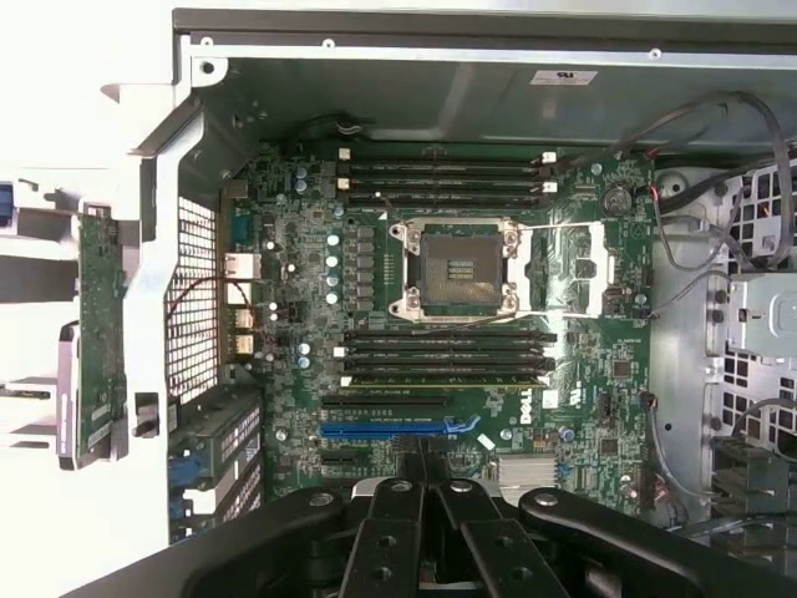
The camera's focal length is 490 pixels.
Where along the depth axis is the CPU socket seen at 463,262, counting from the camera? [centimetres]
The depth is 35.2 centimetres.
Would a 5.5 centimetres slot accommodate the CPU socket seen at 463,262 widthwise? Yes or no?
no
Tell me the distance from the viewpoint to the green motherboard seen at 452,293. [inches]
I'd estimate 13.9 inches.
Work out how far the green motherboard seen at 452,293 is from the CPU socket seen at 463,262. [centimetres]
Approximately 2.4 centimetres.
